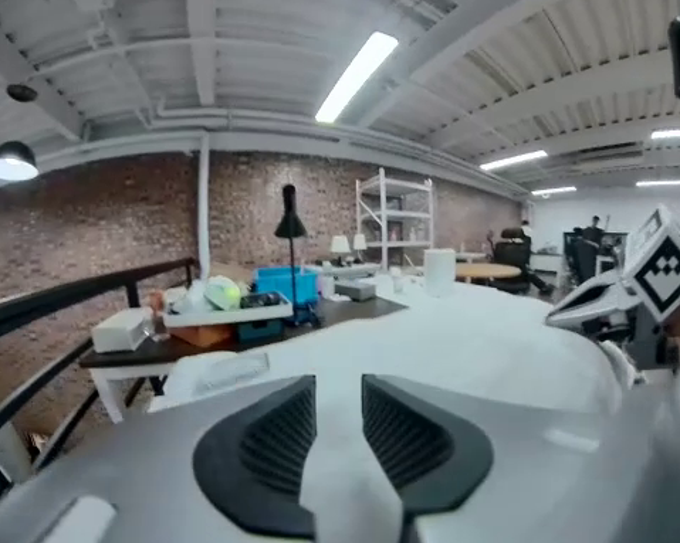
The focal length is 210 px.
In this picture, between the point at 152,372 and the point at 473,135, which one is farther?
the point at 473,135

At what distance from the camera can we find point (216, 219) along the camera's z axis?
2.40 metres

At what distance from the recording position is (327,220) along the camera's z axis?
3.01 metres

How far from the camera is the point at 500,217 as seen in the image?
15.907 feet

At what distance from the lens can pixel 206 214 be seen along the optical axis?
7.336 feet

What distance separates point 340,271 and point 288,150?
1.84m

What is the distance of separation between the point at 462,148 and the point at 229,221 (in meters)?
4.29

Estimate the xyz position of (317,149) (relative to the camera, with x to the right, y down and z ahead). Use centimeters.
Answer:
(-31.6, -174.8, 281.8)

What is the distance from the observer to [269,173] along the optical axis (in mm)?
2616

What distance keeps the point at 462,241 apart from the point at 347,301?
415.9 cm

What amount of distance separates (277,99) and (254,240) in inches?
71.47

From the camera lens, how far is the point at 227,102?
80.82 inches

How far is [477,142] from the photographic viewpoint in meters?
3.25

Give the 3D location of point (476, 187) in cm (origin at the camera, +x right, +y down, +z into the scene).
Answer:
(316.8, -193.8, 435.7)

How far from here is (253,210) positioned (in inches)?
101.56

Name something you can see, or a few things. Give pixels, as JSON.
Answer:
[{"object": "white mound", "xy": [481, 338]}]

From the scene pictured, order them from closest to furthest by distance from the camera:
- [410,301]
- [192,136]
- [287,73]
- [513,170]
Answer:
[410,301] → [287,73] → [192,136] → [513,170]

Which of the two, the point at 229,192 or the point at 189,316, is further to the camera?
the point at 229,192
